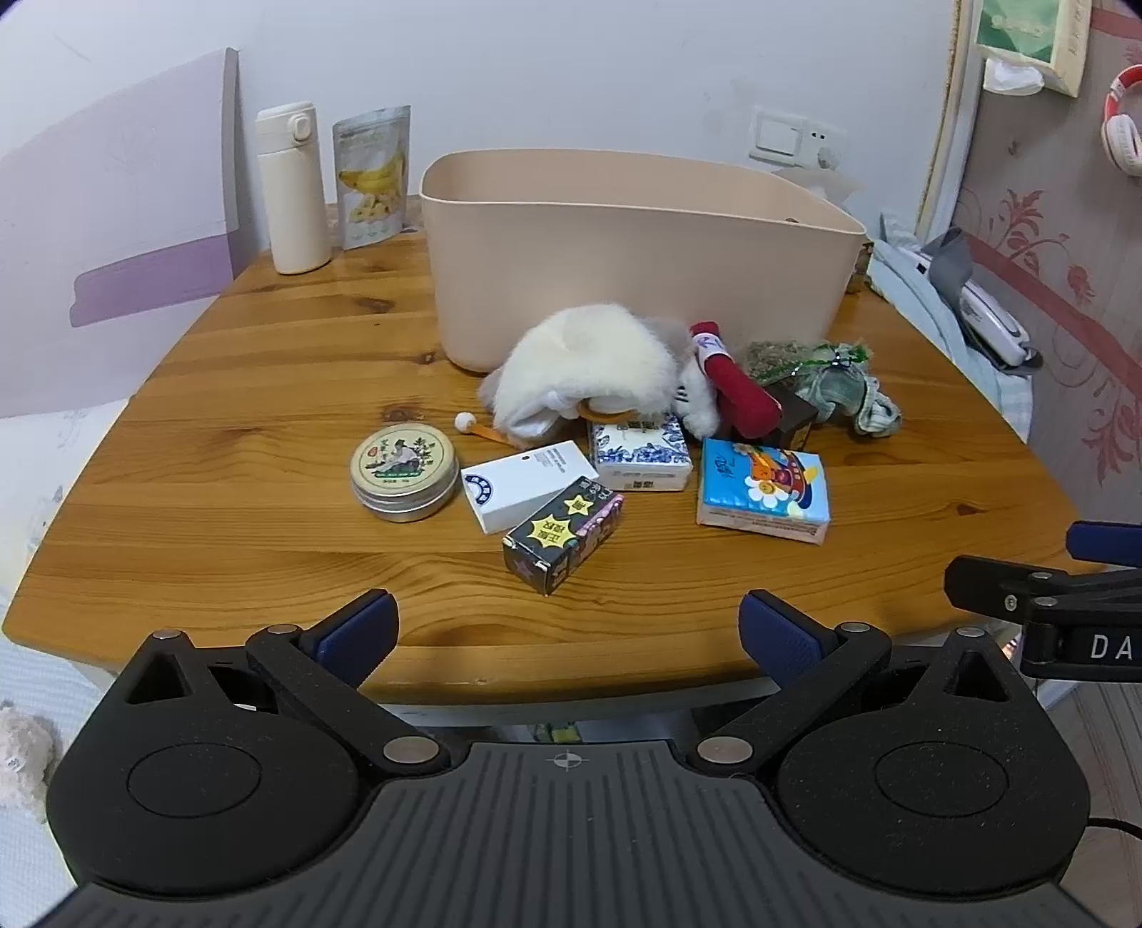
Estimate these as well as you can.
Could you check which is nearer to the camera, the beige plastic bin @ [533, 233] or the black starred box @ [561, 536]?
The nearer one is the black starred box.

What's the straight distance from the beige plastic bin @ [533, 233] over to the black starred box @ [561, 536], in meters?
0.160 m or so.

Give me the longest visible dimension of the black starred box @ [561, 536]. Use meters.
I'd guess 0.055 m.

Would a 0.01 m slot accommodate the black starred box @ [561, 536] widthwise?
No

